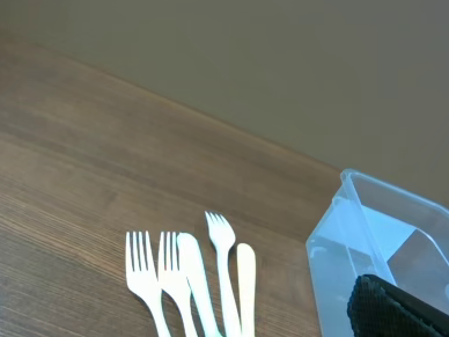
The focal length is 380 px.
Along where the gripper points, the separation between its tips and the white utensil handle near (247,256) is 218 millimeters.
To line up with the white utensil handle near (247,256), the gripper must shift right.
The white fork near (144,285) is located 221 millimeters from the end effector's fingertips.
